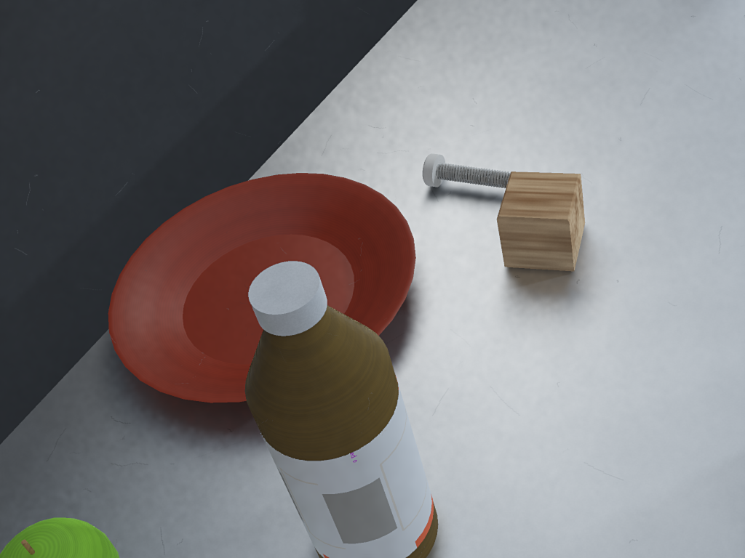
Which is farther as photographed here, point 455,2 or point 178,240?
point 455,2

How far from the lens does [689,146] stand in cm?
71.7

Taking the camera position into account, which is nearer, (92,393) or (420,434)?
(420,434)

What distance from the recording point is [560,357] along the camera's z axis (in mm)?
612

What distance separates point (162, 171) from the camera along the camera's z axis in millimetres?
974

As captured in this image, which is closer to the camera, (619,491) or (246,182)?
(619,491)

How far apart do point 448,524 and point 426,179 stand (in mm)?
267

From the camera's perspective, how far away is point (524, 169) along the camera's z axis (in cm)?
73.5

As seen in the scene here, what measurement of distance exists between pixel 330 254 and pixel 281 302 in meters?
0.29

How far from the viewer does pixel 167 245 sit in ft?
2.40

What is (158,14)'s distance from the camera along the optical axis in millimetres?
919

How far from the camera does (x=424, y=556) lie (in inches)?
21.14

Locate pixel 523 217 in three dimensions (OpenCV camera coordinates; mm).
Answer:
(91, -37, 636)

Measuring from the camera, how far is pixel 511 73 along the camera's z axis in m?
0.82

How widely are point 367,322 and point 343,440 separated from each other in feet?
0.65

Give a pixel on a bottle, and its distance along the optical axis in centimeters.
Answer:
(336, 423), 44.3 centimeters

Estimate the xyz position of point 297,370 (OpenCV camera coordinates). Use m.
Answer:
(-0.031, 0.038, 0.436)

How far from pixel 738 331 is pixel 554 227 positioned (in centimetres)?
12.1

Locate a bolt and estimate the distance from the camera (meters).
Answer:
(460, 174), 0.723 meters
